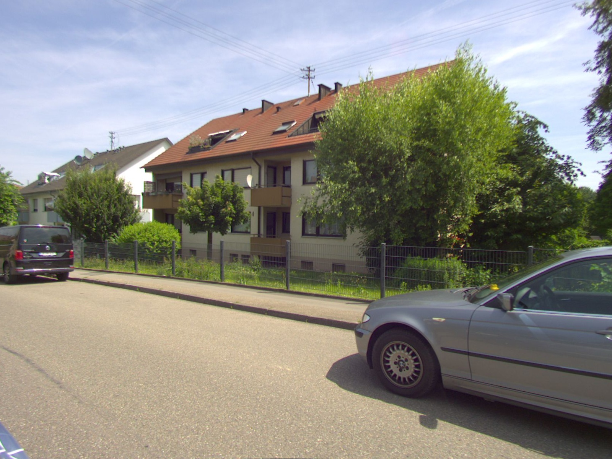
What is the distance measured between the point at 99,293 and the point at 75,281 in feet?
13.4

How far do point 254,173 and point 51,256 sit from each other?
11892 mm

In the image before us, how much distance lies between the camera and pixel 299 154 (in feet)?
66.3

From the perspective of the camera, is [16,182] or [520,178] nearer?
[520,178]

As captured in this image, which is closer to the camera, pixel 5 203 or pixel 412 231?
pixel 412 231

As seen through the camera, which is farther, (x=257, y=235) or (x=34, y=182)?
(x=34, y=182)

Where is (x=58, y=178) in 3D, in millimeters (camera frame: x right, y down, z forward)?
(-27076, -5470, 40428)

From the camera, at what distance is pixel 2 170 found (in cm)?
3728

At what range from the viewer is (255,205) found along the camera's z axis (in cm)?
2084

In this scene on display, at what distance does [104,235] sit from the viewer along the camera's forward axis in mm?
22389

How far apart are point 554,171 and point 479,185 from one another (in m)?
3.38

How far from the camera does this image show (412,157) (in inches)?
466

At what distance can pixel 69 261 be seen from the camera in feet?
43.0

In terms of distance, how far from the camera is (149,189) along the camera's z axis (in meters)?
28.3

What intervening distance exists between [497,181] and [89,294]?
12.0 meters

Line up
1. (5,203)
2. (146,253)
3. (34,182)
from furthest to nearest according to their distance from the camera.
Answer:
1. (34,182)
2. (5,203)
3. (146,253)

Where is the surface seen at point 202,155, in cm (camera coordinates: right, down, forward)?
(-685, -475, 2489)

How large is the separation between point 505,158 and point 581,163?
7.38 ft

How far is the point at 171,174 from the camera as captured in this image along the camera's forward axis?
2840cm

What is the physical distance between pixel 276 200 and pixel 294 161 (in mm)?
2283

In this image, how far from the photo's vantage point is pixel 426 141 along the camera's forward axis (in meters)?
11.4

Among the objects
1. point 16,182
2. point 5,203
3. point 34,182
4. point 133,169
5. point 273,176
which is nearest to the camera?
point 273,176

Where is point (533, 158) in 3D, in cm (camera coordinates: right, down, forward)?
(729, -221, 1264)
